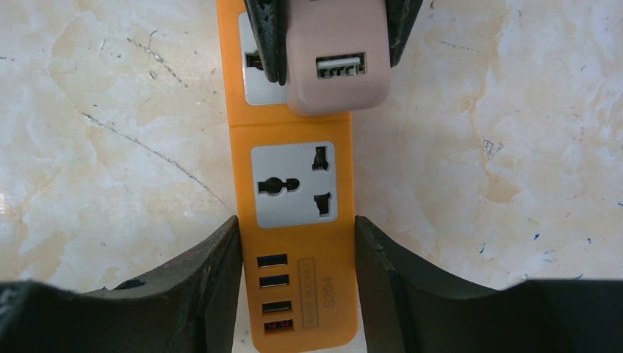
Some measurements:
Prompt: The socket at pixel (294, 183) within 3.8 centimetres of the fingers' ends? (yes/no)
Response: yes

Prompt: What left-right shift would put the TCP in line with the orange power strip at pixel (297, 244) in centimetres?
Response: left: 0.2 centimetres

